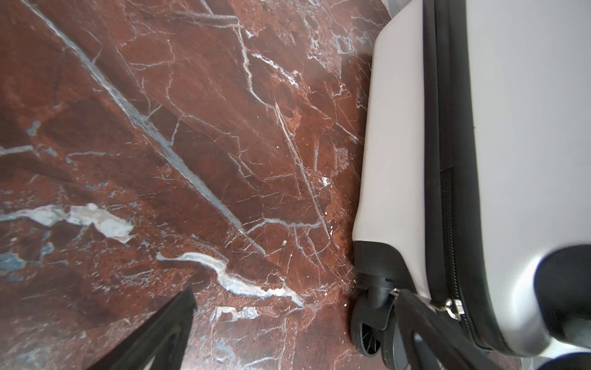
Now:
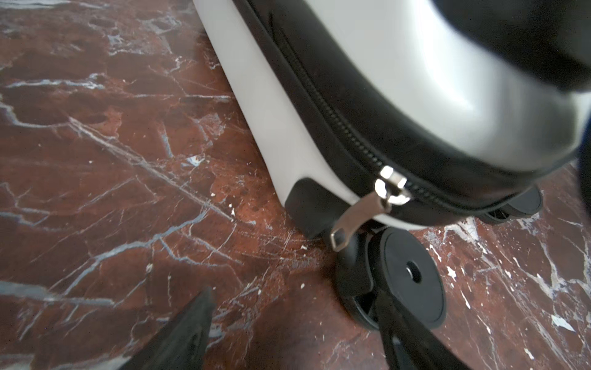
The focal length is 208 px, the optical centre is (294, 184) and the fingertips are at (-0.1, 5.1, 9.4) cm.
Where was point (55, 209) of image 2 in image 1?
[254, 172]
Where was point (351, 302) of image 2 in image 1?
[358, 325]
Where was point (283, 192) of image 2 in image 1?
[360, 236]
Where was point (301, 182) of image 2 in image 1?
[389, 248]
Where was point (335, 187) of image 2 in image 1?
[418, 277]
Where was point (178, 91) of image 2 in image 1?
[333, 116]
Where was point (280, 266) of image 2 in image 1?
[340, 285]
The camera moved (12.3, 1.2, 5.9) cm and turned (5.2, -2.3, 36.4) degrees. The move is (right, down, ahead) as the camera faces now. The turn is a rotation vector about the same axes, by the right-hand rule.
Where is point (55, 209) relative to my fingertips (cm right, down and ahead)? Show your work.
Same point in image 1: (254, 172)
Lens distortion: small
With the camera's turn undone = (254, 172) rotated by (-5.2, 2.3, -36.4) degrees = (268, 213)
Disparity in x = 268 - 55 = 213 px
Pixels from centre = 268 - 294 = -26 px
Depth = (focal length · move right - pixels from centre · move ahead) / disparity = (208 · 12.3 - (-26) · 5.9) / 213 = (2558.4 - (-153.4)) / 213 = 2711.8 / 213 = 12.7 cm
Right of the camera ≈ -14.7 cm
Down from the camera ≈ 1.4 cm
Offset = (right, down, depth) - fingertips = (-14.7, 1.4, 12.7) - (-0.1, 5.1, 9.4) = (-14.6, -3.7, 3.3) cm
Between the fingers? no
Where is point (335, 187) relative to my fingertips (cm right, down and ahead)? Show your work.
Same point in image 1: (418, 277)
Lens distortion: small
With the camera's turn undone = (418, 277) rotated by (-5.2, 2.3, -36.4) degrees = (472, 201)
Disparity in x = 472 - 335 = 137 px
Pixels from centre = 472 - 294 = 178 px
Depth = (focal length · move right - pixels from centre · move ahead) / disparity = (208 · 12.3 - 178 · 5.9) / 137 = (2558.4 - 1050.2) / 137 = 1508.2 / 137 = 11.0 cm
Right of the camera = (x - centre x) · depth / focal length = (335 - 294) · 11.0 / 208 = 2.2 cm
Down from the camera = (y - centre y) · depth / focal length = (187 - 184) · 11.0 / 208 = 0.2 cm
Offset = (right, down, depth) - fingertips = (2.2, 0.2, 11.0) - (-0.1, 5.1, 9.4) = (2.3, -4.9, 1.6) cm
Between the fingers? no
